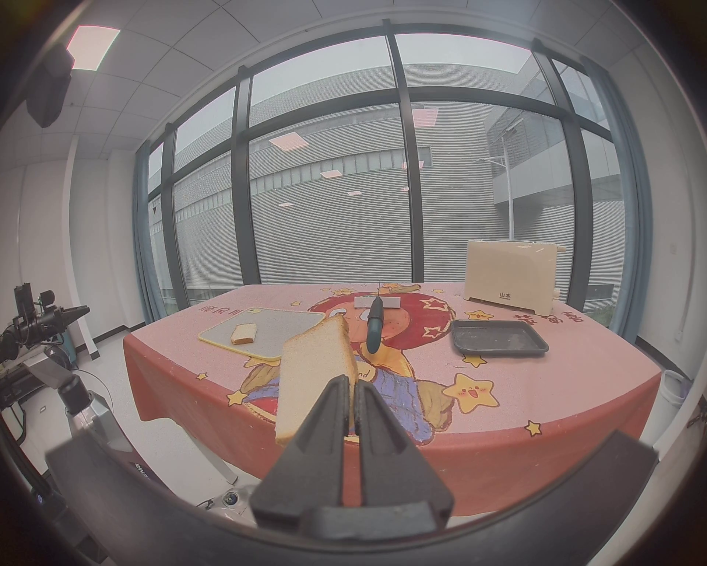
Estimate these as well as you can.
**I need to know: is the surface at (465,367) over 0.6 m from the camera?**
Nope

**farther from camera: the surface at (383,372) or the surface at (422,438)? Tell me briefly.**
Farther: the surface at (383,372)

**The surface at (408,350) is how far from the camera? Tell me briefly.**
Its depth is about 0.297 m.

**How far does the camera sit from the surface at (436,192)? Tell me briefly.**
1.206 m, roughly.

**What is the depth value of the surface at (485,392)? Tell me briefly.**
Maybe 0.184 m.

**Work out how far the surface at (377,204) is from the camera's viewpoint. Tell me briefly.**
The surface at (377,204) sits about 1.375 m away.

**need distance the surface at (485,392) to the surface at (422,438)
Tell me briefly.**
Around 0.103 m.

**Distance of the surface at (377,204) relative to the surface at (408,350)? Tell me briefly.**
Best guess: 1.291 m.

